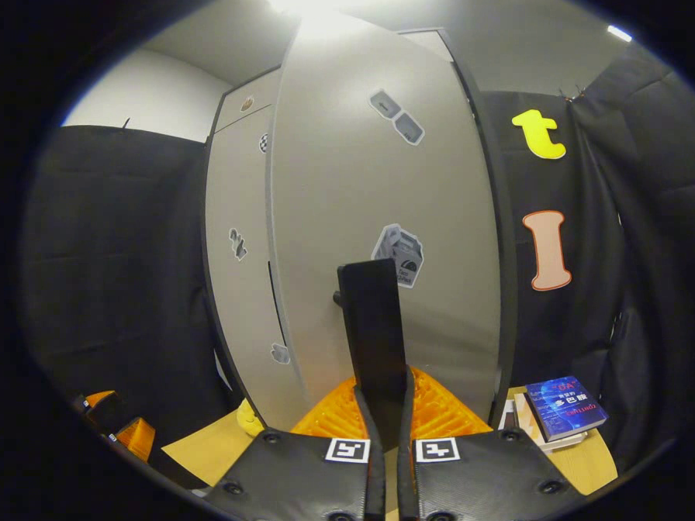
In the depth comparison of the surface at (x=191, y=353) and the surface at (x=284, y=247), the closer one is the surface at (x=284, y=247).
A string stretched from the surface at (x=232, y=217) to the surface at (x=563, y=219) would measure 62.2 cm.
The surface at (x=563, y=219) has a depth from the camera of 40.0 cm.
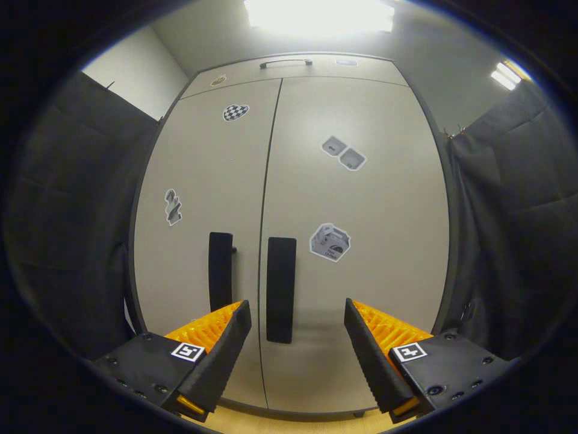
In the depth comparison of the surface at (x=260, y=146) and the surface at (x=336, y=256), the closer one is the surface at (x=336, y=256).
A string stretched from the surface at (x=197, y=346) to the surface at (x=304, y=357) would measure 20.5 cm.
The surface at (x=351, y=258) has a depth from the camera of 21.2 cm.
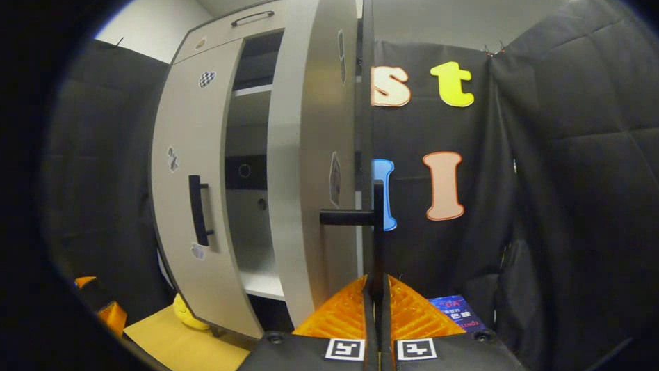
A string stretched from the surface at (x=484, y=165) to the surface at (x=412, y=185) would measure 24.5 cm.
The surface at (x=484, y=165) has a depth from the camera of 55.4 cm.
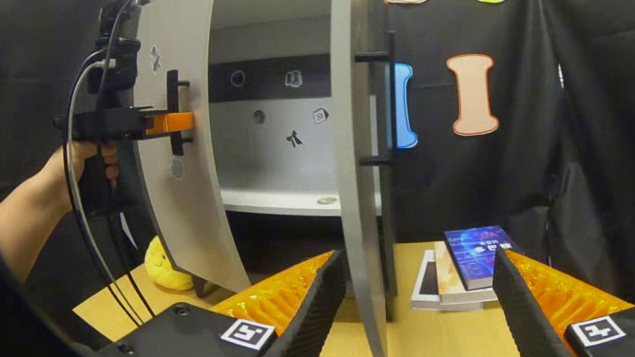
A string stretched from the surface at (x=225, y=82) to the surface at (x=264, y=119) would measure 16.1 cm.
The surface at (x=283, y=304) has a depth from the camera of 11.2 cm.
